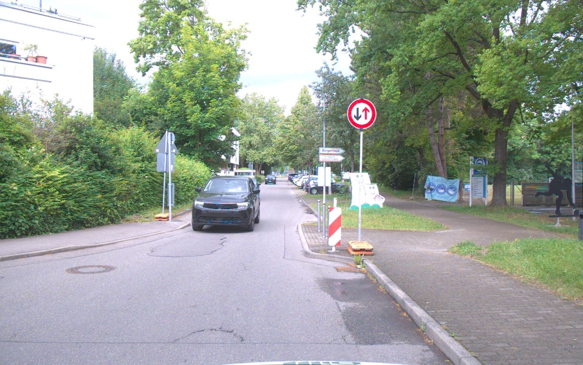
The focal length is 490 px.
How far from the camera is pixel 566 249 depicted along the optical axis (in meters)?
8.18

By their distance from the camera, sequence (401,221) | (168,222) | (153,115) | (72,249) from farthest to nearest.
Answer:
1. (153,115)
2. (401,221)
3. (168,222)
4. (72,249)

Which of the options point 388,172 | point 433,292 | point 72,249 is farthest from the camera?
point 388,172

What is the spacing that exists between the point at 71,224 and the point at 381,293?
9743 mm

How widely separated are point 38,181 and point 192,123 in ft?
63.1

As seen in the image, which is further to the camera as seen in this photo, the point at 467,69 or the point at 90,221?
the point at 467,69

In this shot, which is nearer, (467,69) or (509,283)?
(509,283)

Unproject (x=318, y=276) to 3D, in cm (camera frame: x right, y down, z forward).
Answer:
(36, 149, 791)

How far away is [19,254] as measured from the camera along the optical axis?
9209 millimetres

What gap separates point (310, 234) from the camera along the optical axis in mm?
13718

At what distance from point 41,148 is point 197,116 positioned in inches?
696

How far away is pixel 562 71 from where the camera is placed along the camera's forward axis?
15436 millimetres

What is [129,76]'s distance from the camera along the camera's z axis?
39154 mm

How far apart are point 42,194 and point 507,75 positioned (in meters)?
14.5

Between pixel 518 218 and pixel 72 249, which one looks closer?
pixel 72 249

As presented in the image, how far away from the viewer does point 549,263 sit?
274 inches

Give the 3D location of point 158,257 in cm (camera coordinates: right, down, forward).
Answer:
(-272, 147, 969)

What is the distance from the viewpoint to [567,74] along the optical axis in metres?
15.3

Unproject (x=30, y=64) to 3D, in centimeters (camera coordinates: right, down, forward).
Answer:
(-1030, -426, 1901)

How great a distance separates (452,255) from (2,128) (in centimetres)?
1090

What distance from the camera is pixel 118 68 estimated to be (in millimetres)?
38607

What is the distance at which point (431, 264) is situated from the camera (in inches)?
327

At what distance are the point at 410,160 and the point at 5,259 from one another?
138 feet
